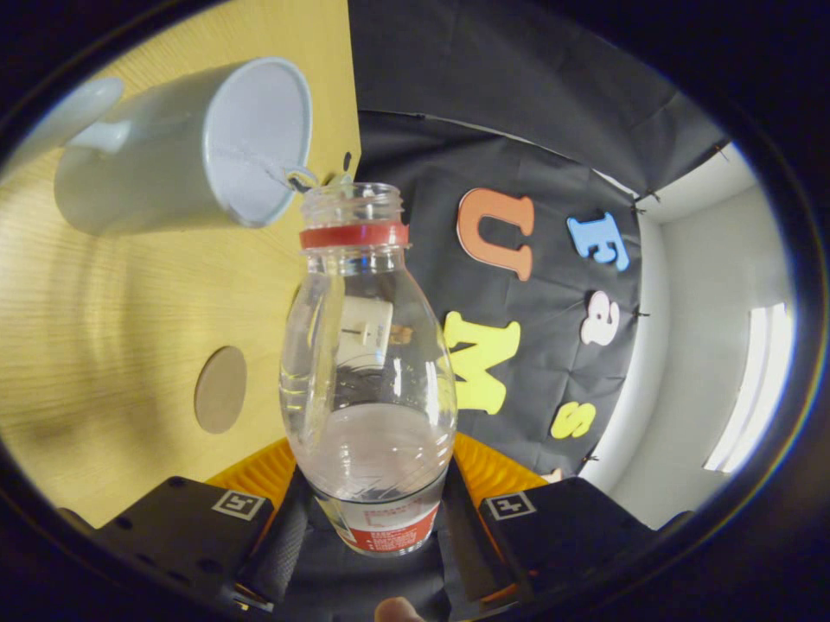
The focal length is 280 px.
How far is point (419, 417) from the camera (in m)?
0.086
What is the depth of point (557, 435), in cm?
95.6
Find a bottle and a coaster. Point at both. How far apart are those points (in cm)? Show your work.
Bottle: pixel (368, 363), depth: about 8.2 cm
Coaster: pixel (220, 390), depth: about 32.4 cm
Difference in the image plane: about 22.1 cm
Depth difference = 32.4 - 8.2 = 24.2 cm
Straight-line distance = sqrt(difference in the image plane^2 + depth difference^2) = sqrt(22.1^2 + 24.2^2) = 32.8 cm
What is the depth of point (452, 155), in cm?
79.9
